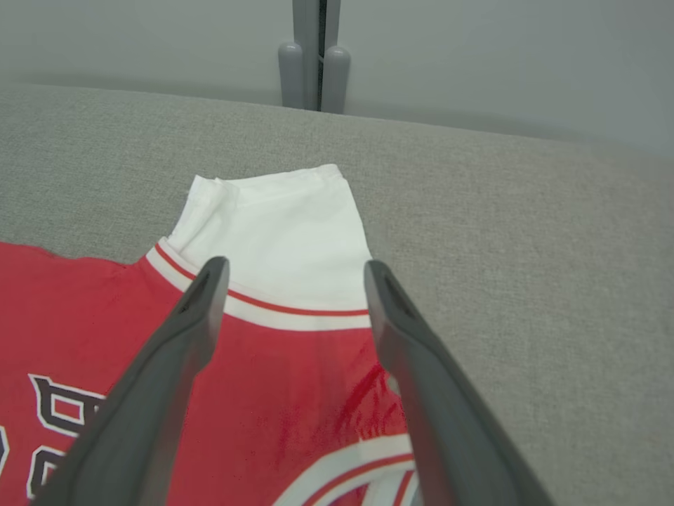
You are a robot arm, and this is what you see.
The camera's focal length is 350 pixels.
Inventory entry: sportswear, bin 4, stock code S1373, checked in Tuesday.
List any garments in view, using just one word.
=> Jersey
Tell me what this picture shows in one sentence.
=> A red jersey with white trim and dark, white-outlined lettering lies next to a white cloth, with two dark gripper fingers reaching over them.
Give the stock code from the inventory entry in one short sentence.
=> The stock code is S1373.
depth of the point at (571, 284)
=> 23 cm.
Give the depth of the point at (636, 454) relative to the camera.
=> 19 cm.
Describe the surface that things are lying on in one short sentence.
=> They are lying on a grey, fabric-like surface.
Camera distance of the vertical post at (312, 56)?
=> 51 cm.
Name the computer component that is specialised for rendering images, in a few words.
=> The graphics processing unit (GPU)
